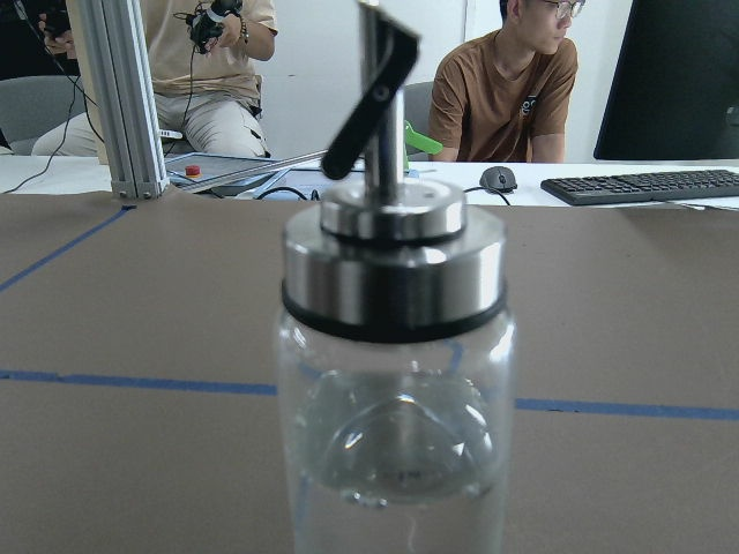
[request] Please identify which of the spot at (222,306) and the spot at (678,104) is nearest the camera.
[reply] It looks like the spot at (222,306) is nearer.
[request] Find which of the spot at (595,439) and the spot at (82,316) lies farther from the camera.
[reply] The spot at (82,316) is more distant.
[request] I'd like to know which is nearer the camera: the spot at (124,534) or the spot at (383,110).
[reply] The spot at (383,110) sits closer.
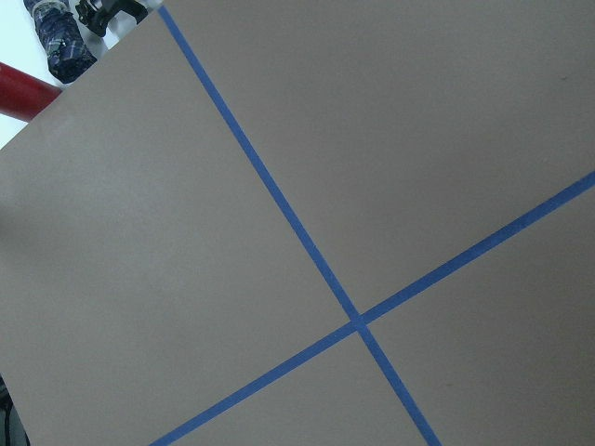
[request] Please identify which of the spot at (30,343) and the spot at (549,152) is nearest the camera.
[reply] It looks like the spot at (549,152) is nearer.
[request] Find which of the spot at (251,70) and the spot at (537,382) lies farther from the camera.
[reply] The spot at (251,70) is more distant.
[request] I'd like to know which is nearer the camera: the spot at (108,269) or the spot at (425,241).
[reply] The spot at (425,241) sits closer.
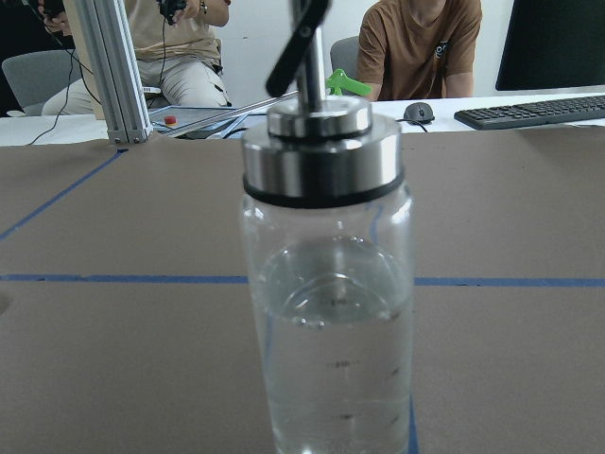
[request] Please identify which of the spot at (213,391) and the spot at (423,129) is nearest the camera.
[reply] It looks like the spot at (213,391) is nearer.
[request] Find which of the spot at (177,194) and the spot at (321,272) lies farther from the camera.
[reply] The spot at (177,194) is more distant.
[request] I'd like to know which is nearer the camera: the spot at (378,26) or the spot at (283,168).
[reply] The spot at (283,168) sits closer.
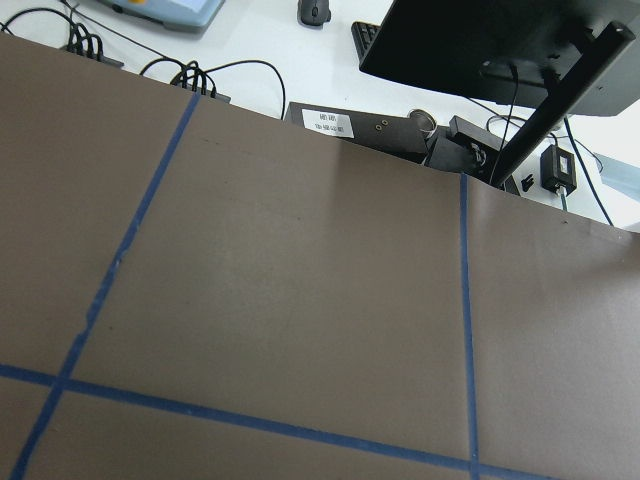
[request] Please identify which of the spot at (69,318) and the spot at (179,98) is nearest the camera.
[reply] It looks like the spot at (69,318) is nearer.
[request] Find which of the spot at (587,237) and the spot at (311,232) lies farther from the camera.
[reply] The spot at (587,237) is more distant.
[request] I'd like to know which is nearer the camera: the spot at (143,459) or the spot at (348,185).
[reply] The spot at (143,459) sits closer.
